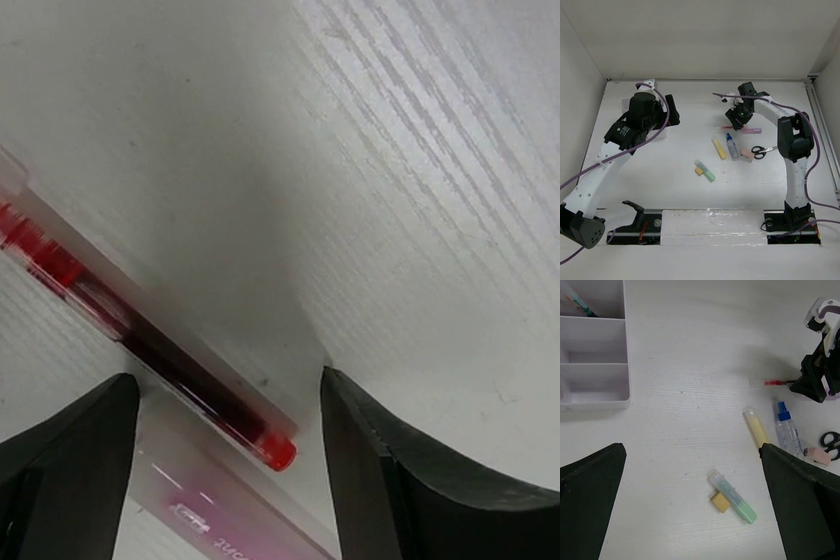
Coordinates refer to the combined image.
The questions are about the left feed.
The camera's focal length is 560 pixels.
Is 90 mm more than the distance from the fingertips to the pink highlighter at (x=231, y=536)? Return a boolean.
true
